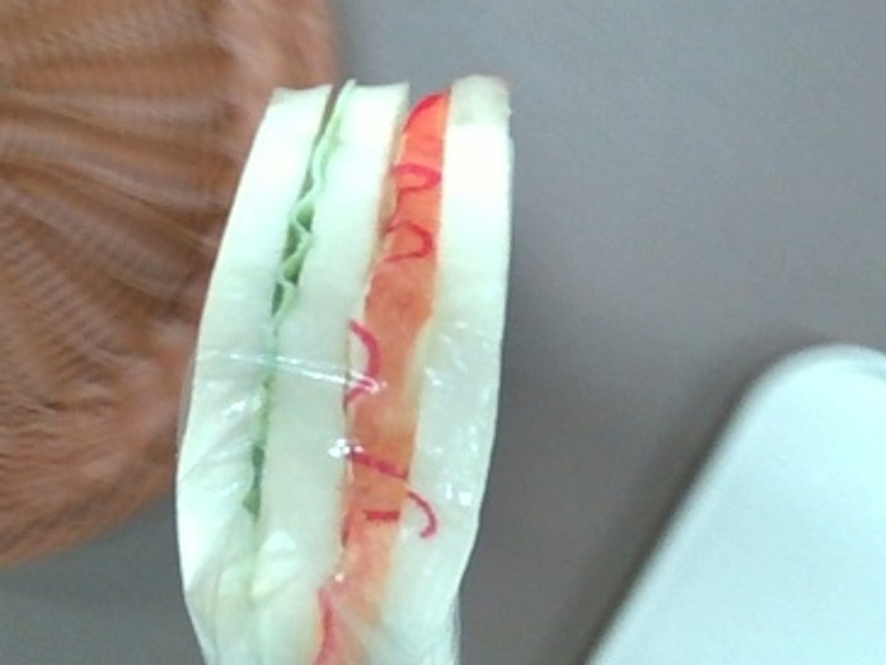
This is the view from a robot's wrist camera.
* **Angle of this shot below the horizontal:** 78°
